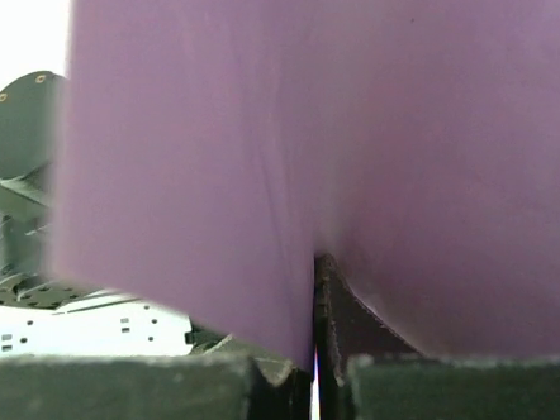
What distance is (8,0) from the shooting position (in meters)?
0.581

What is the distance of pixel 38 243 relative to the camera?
0.294 metres

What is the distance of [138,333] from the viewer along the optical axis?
1.756ft

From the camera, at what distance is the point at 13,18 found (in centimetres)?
58.9

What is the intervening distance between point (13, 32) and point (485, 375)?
0.683m

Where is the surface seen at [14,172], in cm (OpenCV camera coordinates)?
(-11.7, -1.7, 22.8)

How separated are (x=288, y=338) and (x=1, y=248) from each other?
0.902 feet

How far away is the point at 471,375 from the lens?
32 millimetres

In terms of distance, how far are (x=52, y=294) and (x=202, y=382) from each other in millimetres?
324

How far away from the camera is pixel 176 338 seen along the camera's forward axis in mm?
547

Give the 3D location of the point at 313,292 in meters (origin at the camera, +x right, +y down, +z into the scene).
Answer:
(0.008, 0.019, 0.111)

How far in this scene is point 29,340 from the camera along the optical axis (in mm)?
501

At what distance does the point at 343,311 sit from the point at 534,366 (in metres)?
0.066

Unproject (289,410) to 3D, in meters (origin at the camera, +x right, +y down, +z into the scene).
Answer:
(0.001, 0.018, 0.045)

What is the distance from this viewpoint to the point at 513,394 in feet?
0.101

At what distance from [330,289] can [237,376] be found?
0.257ft

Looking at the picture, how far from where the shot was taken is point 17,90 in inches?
9.62
